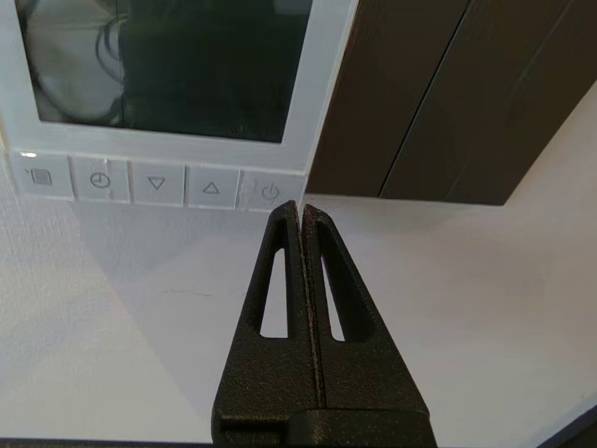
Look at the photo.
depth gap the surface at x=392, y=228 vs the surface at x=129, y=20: 7.7 cm
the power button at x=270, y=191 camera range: 12.3 cm
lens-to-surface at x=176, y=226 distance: 14.8 cm
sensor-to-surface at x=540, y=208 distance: 17.1 cm
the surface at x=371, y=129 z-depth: 12.6 cm
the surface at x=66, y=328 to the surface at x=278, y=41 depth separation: 7.4 cm
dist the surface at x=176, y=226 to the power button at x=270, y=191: 4.6 cm
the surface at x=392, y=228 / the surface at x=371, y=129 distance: 5.1 cm
